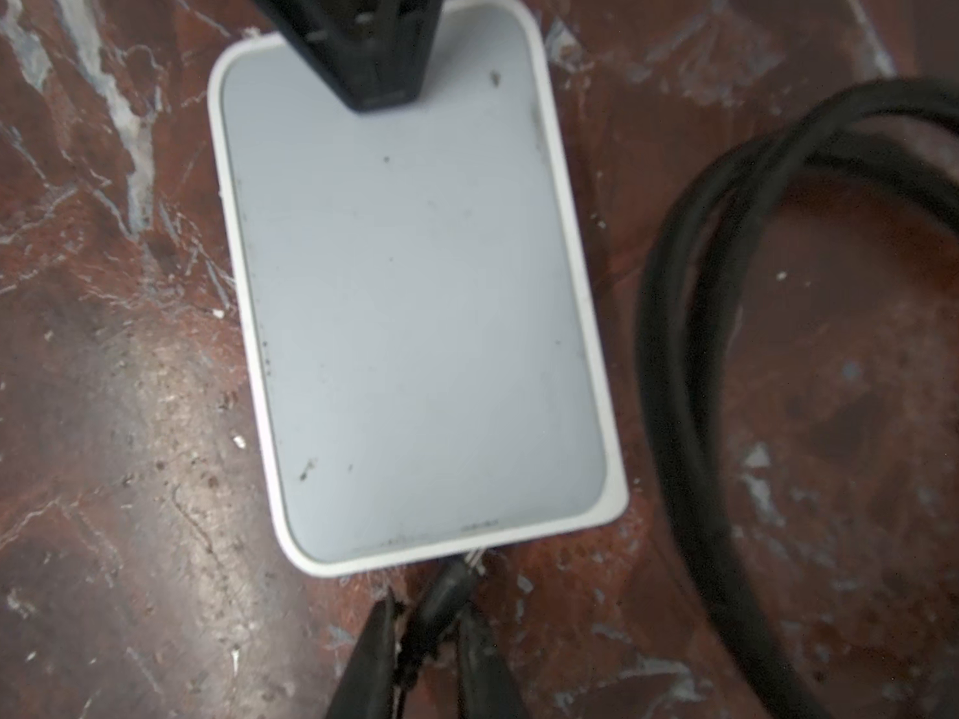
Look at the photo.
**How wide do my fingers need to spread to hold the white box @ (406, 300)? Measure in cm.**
7.0 centimetres.

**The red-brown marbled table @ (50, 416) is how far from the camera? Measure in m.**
0.111 metres.

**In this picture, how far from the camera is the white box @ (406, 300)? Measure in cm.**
8.9 centimetres.

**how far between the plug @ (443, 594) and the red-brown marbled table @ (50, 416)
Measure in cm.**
10.6 centimetres.

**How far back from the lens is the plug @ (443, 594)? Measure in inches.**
3.7 inches.

